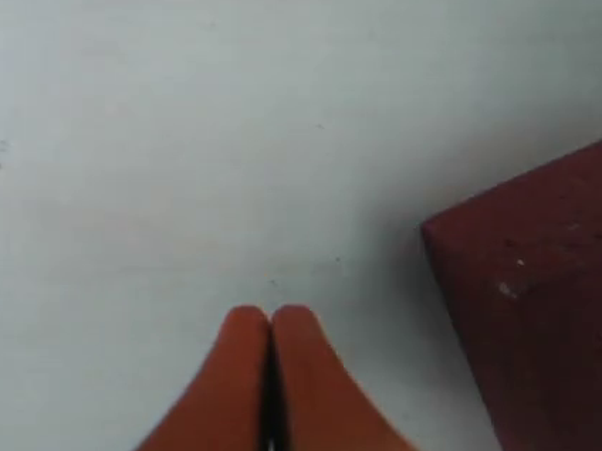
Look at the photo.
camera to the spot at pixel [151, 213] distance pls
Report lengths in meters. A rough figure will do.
Approximately 0.17 m

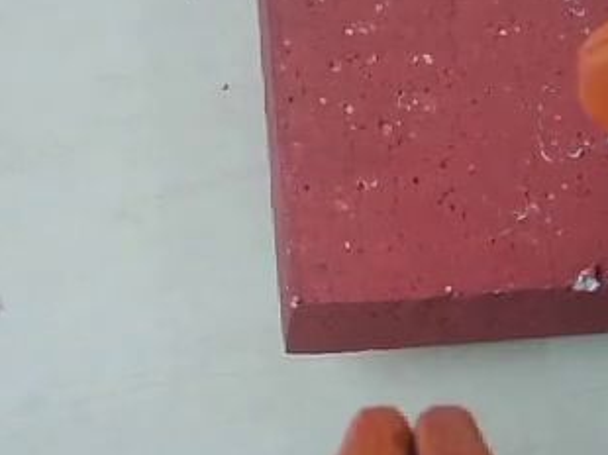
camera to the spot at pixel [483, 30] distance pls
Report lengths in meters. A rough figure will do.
Approximately 0.31 m

